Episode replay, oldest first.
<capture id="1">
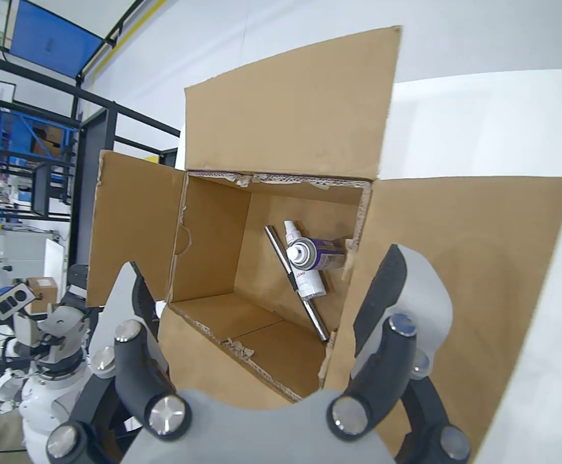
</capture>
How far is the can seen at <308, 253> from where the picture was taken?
12.2 inches
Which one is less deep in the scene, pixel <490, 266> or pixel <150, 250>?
pixel <490, 266>
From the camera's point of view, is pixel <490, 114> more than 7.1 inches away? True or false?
true
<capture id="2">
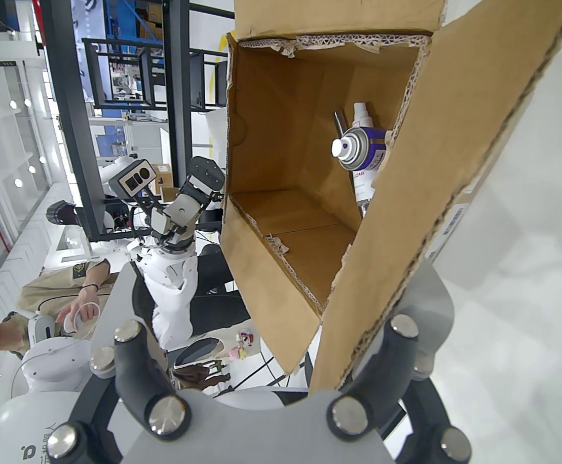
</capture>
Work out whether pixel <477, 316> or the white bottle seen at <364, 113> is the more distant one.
the white bottle seen at <364, 113>
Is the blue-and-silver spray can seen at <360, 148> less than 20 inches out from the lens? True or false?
true
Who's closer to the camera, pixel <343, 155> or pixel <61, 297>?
pixel <343, 155>
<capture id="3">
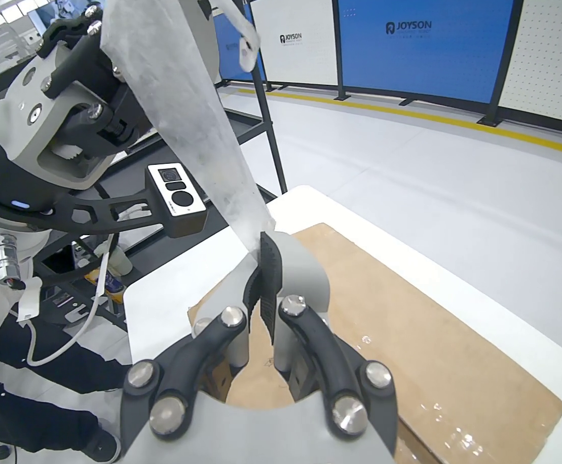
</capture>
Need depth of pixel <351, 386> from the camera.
2.4 inches
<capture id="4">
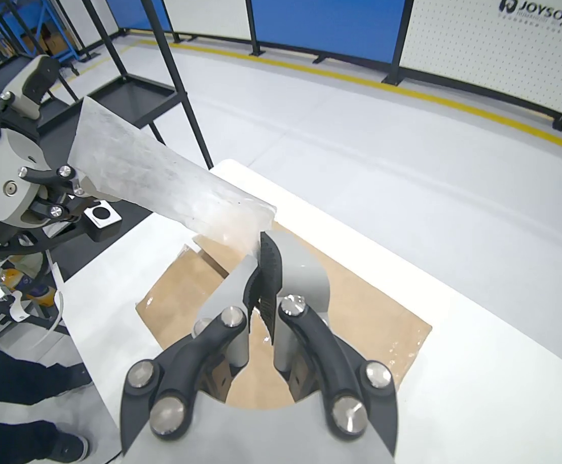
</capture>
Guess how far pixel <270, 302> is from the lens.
4.0 inches
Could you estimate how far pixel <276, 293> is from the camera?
3.7 inches
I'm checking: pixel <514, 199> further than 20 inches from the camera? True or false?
true
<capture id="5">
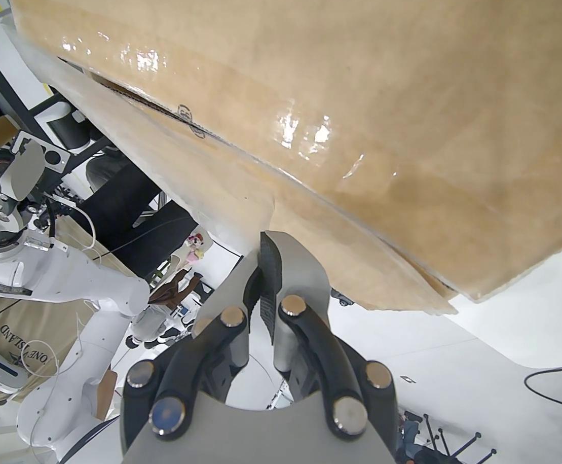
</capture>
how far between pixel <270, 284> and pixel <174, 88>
3.8 inches
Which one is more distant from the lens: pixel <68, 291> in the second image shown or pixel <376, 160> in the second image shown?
pixel <68, 291> in the second image shown
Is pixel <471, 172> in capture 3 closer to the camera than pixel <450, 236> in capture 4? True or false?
false
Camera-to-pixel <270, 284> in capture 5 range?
4.1 inches
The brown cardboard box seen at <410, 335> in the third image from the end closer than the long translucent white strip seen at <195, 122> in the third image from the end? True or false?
false
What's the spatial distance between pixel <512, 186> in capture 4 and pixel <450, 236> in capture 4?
22.1 inches
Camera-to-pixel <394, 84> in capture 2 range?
12.1 inches
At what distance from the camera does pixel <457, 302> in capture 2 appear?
11.3 inches
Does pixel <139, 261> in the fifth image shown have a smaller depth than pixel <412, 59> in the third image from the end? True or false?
true
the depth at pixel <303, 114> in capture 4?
74.0 inches
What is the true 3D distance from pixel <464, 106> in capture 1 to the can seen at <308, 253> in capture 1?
10.8 inches
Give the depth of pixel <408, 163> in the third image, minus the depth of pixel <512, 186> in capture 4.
13.6 inches
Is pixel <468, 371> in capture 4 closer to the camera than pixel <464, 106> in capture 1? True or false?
false
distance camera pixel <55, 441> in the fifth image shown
14.2 inches
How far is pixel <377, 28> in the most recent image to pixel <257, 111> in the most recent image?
1.9 inches
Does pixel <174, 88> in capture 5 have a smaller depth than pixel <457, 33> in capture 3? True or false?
true
